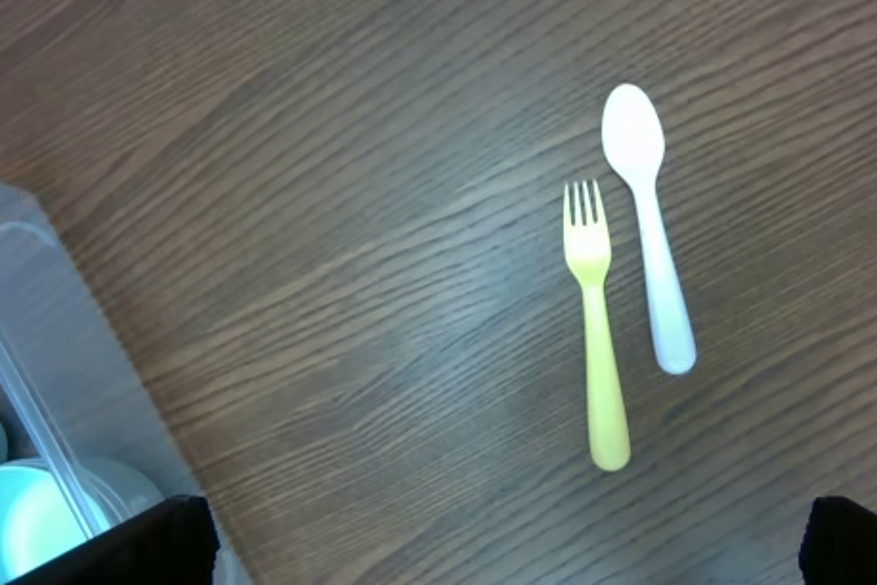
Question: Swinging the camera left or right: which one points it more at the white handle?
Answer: Right.

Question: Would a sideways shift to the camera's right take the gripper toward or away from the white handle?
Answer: Toward.

